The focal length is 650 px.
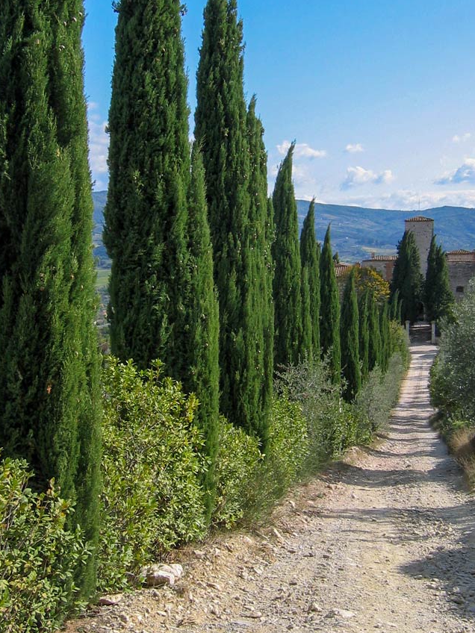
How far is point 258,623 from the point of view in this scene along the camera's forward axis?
512 centimetres

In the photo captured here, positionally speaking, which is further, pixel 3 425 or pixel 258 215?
pixel 258 215

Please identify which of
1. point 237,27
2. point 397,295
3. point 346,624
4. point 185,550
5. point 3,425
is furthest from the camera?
point 397,295

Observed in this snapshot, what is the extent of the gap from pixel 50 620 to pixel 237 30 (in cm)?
853

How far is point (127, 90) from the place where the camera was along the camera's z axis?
701 centimetres

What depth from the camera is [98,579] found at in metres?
4.60

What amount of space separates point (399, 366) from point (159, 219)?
3346 cm

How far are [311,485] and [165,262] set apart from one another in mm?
6438

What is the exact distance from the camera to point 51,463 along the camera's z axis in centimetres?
420

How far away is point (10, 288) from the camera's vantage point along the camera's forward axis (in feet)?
13.6

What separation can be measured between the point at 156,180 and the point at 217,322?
1.75 m

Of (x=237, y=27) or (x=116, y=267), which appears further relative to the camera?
(x=237, y=27)

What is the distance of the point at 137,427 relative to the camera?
17.5ft

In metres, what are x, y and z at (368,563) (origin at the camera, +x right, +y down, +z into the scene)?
(1.47, 2.75, 7.46)

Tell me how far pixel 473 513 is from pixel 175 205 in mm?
6860

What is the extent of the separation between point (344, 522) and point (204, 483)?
3785mm

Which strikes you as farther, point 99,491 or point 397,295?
point 397,295

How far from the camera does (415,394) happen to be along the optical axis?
128 feet

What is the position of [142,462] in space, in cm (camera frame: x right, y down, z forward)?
(-77, 117, 530)

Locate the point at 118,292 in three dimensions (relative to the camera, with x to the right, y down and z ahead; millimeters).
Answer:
(-1303, -269, 7058)

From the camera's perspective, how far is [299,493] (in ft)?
35.7

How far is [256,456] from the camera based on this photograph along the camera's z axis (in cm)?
830

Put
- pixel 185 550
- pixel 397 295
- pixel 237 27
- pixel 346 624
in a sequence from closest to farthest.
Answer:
pixel 346 624 < pixel 185 550 < pixel 237 27 < pixel 397 295
